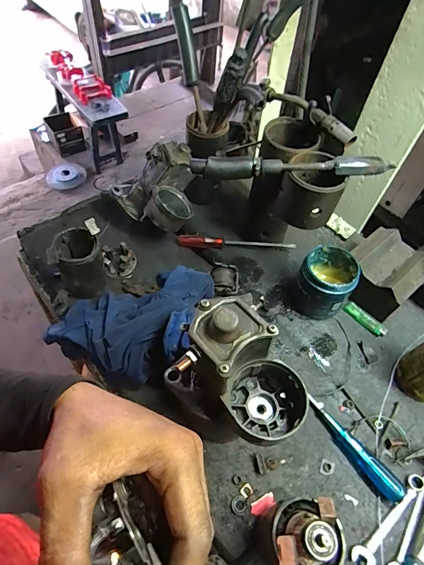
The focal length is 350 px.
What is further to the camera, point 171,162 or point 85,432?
point 171,162

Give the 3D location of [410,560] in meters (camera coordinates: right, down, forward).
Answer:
(0.242, 0.339, 0.433)

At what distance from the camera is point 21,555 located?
1.377ft

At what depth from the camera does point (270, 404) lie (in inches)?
15.57

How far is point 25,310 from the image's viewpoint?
1.57 meters

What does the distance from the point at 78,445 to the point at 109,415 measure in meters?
0.03

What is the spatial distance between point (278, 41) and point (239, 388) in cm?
57.6

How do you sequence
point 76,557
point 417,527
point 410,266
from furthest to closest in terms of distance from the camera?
point 410,266, point 417,527, point 76,557

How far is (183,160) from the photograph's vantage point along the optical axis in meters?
0.65

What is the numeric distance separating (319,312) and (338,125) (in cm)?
29.9

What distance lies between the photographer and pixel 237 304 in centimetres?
34.8

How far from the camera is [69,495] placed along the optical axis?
0.572 feet

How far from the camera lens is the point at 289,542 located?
32.3 centimetres

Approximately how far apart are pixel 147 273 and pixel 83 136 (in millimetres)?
2274

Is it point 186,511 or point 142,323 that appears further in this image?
point 142,323

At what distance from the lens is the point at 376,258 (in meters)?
0.62

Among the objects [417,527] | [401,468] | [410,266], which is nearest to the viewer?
[417,527]

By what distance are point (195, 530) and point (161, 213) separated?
53.1 cm

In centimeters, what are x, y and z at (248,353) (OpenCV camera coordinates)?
(3.5, 6.9, 34.7)

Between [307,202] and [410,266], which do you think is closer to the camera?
[307,202]

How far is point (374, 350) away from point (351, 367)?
0.06 m

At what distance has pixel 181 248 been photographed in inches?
28.52

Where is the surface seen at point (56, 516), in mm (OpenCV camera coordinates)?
(-75, 114, 169)
